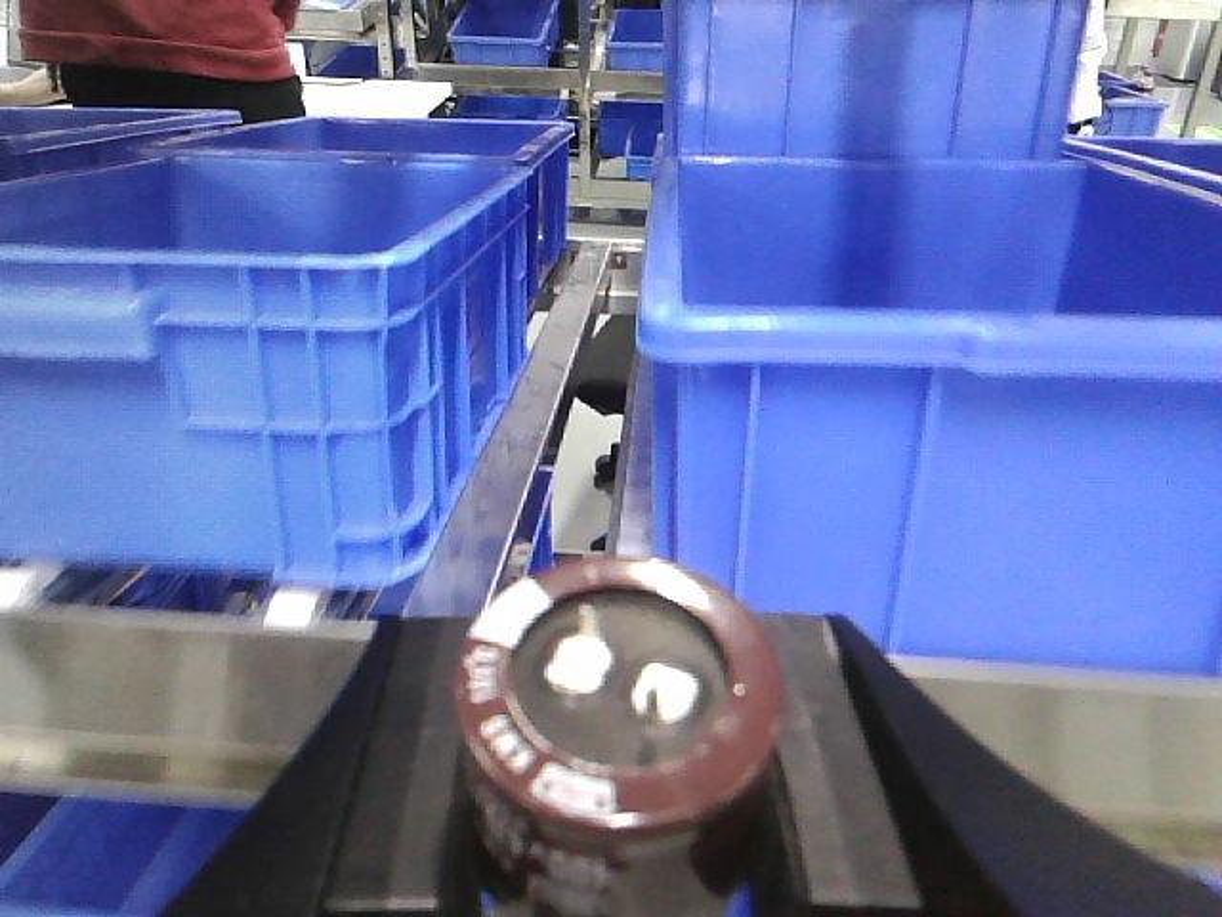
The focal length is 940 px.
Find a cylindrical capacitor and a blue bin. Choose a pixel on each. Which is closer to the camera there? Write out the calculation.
Cylindrical capacitor: pixel (621, 679), depth ≈ 8.8 cm
Blue bin: pixel (260, 354), depth ≈ 41.1 cm
Compare the depths: 8.8 < 41.1
Answer: cylindrical capacitor
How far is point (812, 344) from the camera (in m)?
0.33
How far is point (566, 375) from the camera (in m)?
0.72
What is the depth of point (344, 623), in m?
0.41
